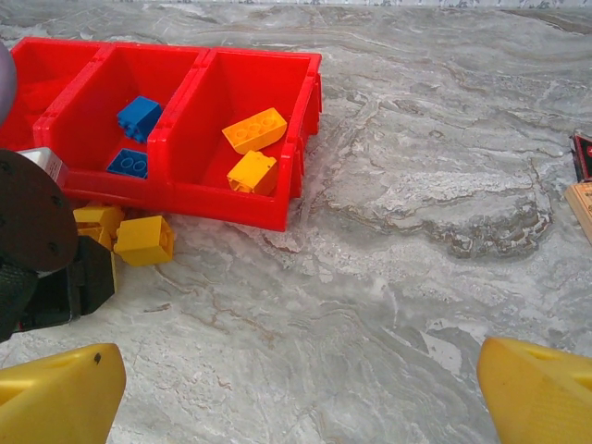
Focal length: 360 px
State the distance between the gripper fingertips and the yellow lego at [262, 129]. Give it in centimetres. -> 32.7
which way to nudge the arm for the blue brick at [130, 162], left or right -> left
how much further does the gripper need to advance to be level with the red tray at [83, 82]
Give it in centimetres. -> 32.2
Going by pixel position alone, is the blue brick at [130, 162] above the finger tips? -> yes
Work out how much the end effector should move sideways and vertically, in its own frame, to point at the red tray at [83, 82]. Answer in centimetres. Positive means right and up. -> (-21.7, 4.5)
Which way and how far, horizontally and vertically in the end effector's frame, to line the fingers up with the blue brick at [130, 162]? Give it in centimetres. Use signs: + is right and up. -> (-17.6, -3.2)
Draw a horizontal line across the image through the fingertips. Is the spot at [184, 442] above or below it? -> below
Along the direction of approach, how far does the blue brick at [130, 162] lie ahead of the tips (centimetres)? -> 30.2
